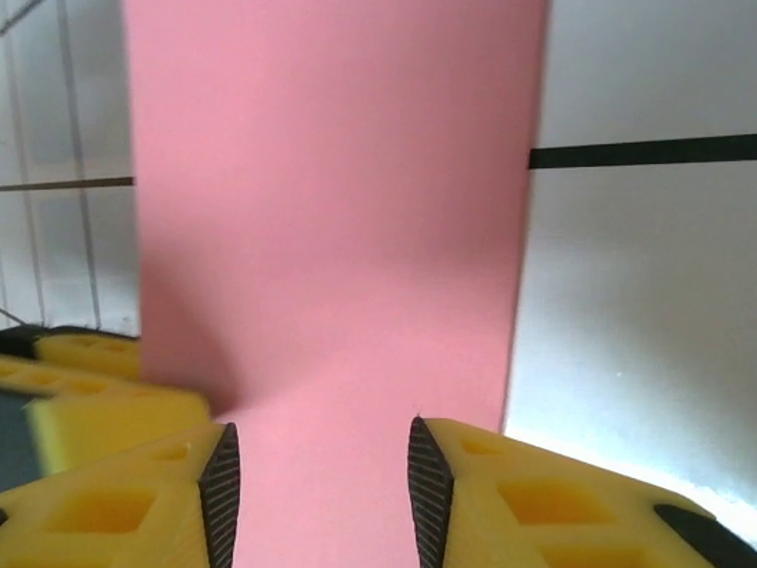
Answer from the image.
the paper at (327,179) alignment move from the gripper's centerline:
right by 0 cm; up by 3 cm
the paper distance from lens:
13 cm
